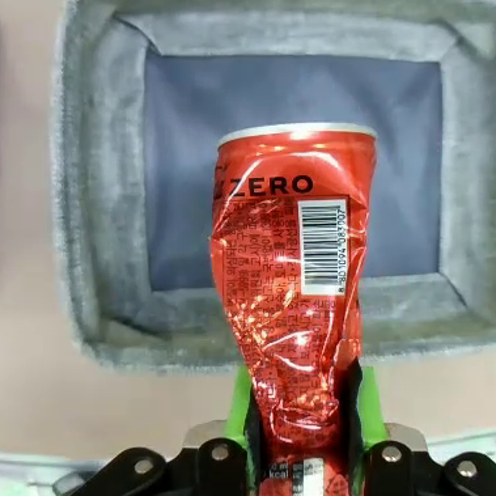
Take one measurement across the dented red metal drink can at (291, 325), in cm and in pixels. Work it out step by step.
Physical size ≈ 3.8 cm
Edges: (230, 323), (361, 328)
Size in pixels = √((361 − 230)² + (328 − 323)²) = 131 px
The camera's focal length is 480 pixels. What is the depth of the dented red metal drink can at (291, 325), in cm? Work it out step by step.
Depth = focal length × physical size ÷ size in pixels = 480 × 3.8 ÷ 131 = 13.9 cm
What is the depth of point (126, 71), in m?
0.279
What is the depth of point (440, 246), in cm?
33.1
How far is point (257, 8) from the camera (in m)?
0.278
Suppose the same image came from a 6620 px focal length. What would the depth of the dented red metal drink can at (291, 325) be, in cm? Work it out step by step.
Depth = focal length × physical size ÷ size in pixels = 6620 × 3.8 ÷ 131 = 192.0 cm
